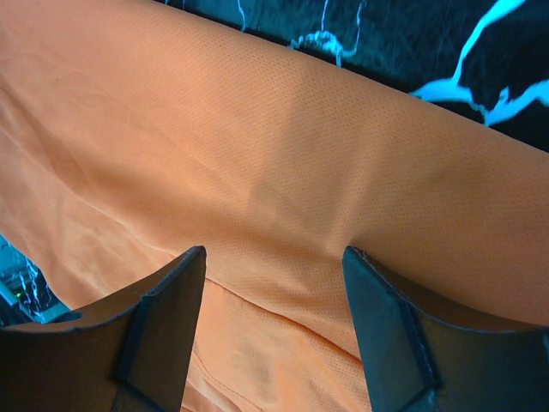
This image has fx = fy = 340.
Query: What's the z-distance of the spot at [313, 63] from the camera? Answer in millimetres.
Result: 128 millimetres
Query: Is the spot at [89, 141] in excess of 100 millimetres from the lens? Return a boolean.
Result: true
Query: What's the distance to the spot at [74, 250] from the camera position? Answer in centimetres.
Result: 30.2 centimetres
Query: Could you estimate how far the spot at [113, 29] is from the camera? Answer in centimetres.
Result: 17.8 centimetres
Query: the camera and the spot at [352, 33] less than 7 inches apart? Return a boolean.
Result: true
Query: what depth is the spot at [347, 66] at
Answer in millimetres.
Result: 124 millimetres
